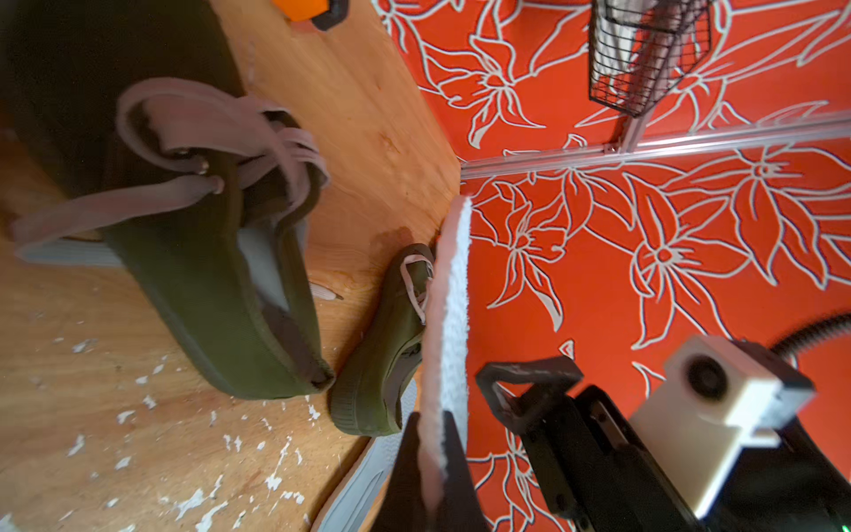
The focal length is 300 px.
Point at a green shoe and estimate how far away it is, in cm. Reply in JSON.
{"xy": [382, 362], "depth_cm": 30.9}
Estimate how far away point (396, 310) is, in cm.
35.7
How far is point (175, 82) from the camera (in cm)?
11.3
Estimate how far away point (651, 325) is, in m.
0.638
